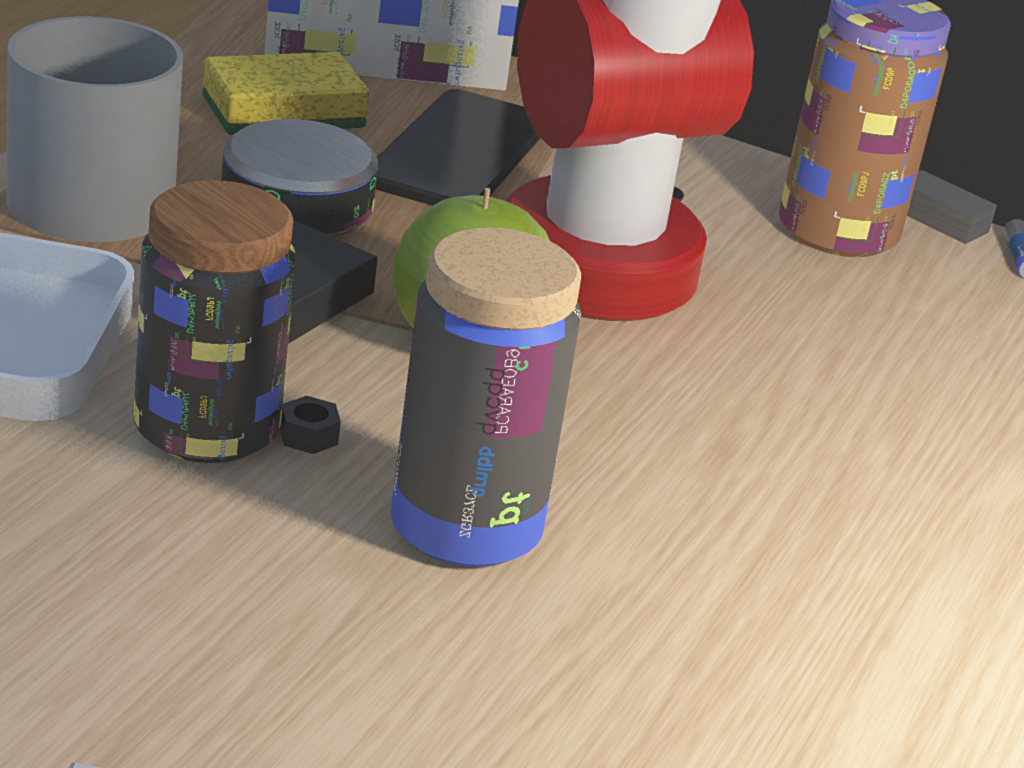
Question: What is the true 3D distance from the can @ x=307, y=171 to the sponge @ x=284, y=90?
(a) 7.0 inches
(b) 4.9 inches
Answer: (b)

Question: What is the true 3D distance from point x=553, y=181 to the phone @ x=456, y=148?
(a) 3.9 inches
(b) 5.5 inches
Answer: (b)

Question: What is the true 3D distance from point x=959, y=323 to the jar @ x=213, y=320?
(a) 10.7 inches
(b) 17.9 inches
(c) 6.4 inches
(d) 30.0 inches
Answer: (b)

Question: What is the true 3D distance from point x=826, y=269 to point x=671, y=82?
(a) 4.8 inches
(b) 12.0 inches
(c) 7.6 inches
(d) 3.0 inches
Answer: (c)

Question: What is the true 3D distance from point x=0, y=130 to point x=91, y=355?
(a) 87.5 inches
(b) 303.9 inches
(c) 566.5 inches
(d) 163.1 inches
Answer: (a)

